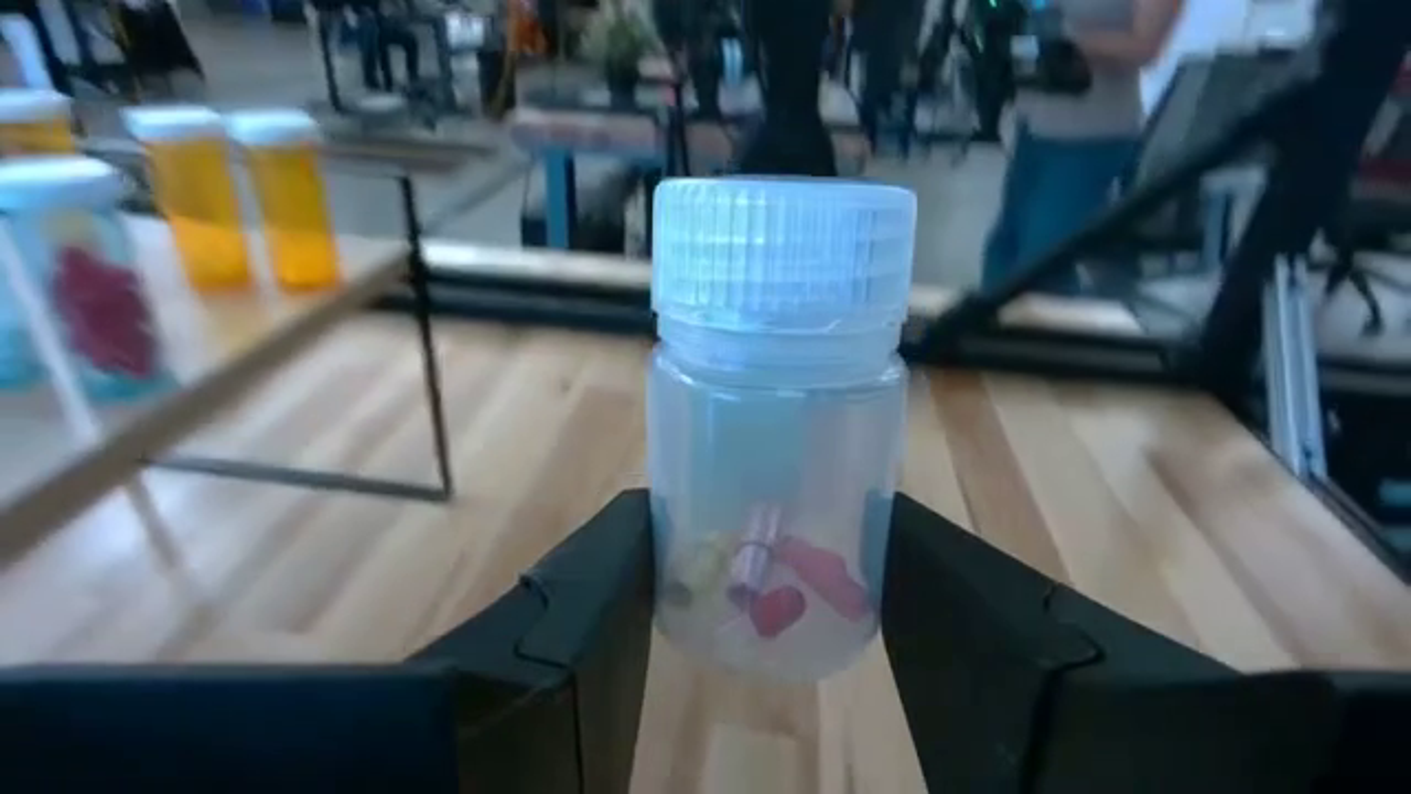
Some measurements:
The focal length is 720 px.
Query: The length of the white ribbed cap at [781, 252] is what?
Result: It measures roughly 0.031 metres.
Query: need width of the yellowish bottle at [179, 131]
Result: About 0.027 metres, judging by the image.
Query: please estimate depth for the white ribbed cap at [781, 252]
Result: Maybe 0.079 metres.
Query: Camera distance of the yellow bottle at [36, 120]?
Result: The yellow bottle at [36, 120] sits about 0.262 metres away.
